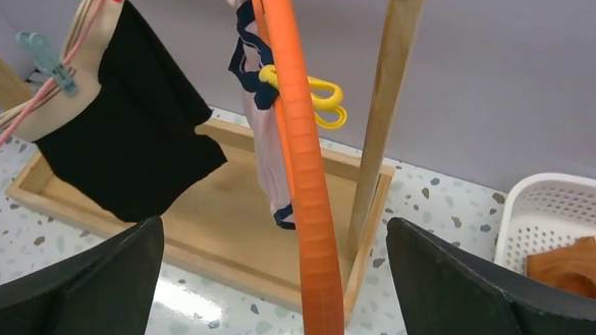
The teal clip at (36, 43) lies roughly 27.8 centimeters from the fingertips.
